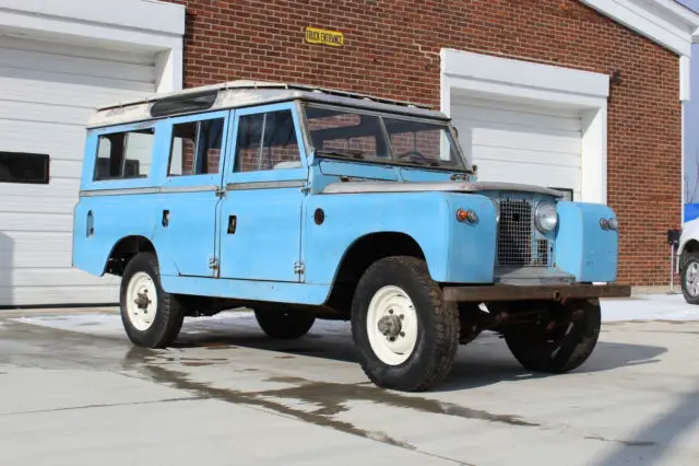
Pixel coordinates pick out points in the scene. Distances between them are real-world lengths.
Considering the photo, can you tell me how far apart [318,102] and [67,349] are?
306 cm

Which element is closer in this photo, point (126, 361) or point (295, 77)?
point (126, 361)

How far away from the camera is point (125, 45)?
12961mm

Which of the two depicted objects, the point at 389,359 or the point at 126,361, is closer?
the point at 389,359

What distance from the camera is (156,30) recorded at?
12.9 m

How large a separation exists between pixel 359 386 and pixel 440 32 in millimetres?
10014

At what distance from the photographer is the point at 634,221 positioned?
17.9 m

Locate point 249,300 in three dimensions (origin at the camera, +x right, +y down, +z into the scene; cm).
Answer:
(-79, 53, 809)

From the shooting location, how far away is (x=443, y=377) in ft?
21.2

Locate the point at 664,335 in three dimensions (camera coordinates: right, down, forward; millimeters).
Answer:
(3241, 1051, 10539)

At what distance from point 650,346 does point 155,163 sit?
4.81 meters

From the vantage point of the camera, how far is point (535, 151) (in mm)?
17406

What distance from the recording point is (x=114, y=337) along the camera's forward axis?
31.9 feet

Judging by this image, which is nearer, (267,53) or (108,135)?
(108,135)

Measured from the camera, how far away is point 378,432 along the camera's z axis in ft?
17.1

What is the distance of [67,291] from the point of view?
12.7 meters

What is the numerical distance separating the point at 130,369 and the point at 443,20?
9937mm

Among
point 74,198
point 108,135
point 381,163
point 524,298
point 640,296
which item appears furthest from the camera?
point 640,296

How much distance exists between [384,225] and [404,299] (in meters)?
0.49

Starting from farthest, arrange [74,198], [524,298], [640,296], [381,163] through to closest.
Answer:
[640,296], [74,198], [381,163], [524,298]

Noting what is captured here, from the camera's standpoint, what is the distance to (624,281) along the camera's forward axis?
1759 cm

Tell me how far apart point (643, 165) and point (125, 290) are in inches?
458

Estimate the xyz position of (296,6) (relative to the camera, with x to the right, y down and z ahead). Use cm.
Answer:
(-73, -313, 1417)
